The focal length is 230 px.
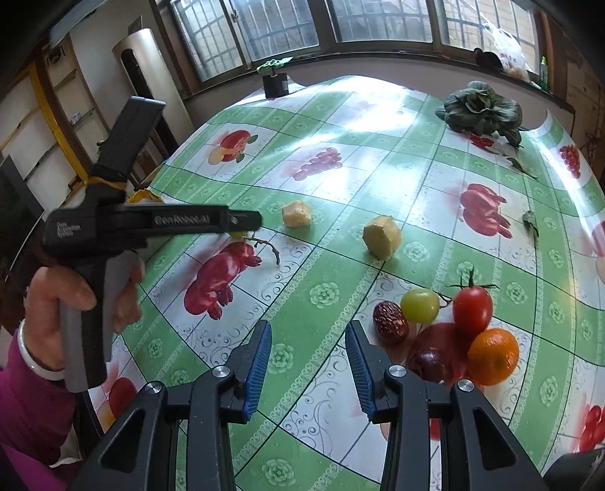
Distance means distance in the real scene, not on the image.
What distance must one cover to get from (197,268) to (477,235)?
0.917ft

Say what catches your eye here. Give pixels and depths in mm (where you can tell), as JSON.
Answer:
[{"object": "leafy vegetable", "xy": [480, 107]}, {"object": "dark round fruit", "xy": [429, 363], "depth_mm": 110}, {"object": "tomato", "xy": [472, 308], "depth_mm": 117}, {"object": "red date", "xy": [390, 321], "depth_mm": 136}]

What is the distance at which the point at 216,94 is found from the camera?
1369 mm

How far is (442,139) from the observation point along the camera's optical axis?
282mm

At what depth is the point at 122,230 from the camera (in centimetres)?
9.8

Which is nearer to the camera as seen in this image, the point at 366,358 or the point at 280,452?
the point at 366,358

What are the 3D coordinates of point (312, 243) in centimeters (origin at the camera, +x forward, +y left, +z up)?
(21.0, -0.7, 2.3)

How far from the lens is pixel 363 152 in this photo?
0.290 m

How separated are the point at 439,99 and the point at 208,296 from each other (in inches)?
23.20

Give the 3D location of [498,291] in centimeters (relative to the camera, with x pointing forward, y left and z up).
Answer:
(13.8, -15.5, -1.8)

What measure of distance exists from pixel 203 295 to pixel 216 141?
33.5 cm

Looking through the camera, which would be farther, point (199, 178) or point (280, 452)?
point (199, 178)

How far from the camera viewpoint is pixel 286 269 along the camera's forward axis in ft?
0.653

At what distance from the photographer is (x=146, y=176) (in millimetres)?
1427

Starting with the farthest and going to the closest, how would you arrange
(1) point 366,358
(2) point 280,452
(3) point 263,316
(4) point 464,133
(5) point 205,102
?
(5) point 205,102, (4) point 464,133, (3) point 263,316, (2) point 280,452, (1) point 366,358

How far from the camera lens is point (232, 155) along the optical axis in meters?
0.358

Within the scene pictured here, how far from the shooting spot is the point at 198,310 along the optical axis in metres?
0.194

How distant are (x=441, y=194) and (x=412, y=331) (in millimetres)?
158
